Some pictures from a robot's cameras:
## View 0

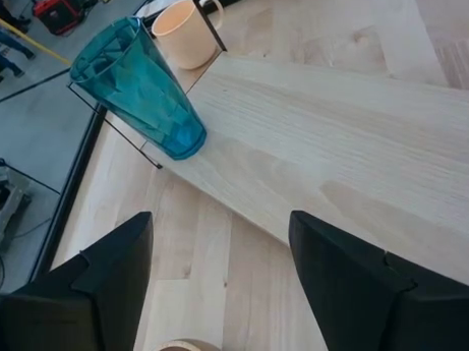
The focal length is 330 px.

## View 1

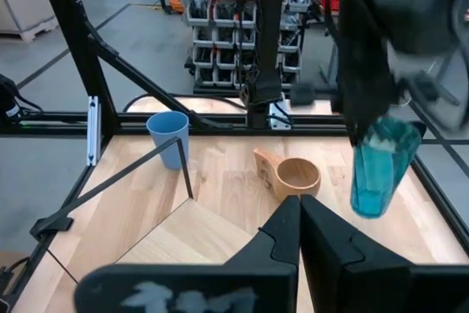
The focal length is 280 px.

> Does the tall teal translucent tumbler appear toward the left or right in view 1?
right
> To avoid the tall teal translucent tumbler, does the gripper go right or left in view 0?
right
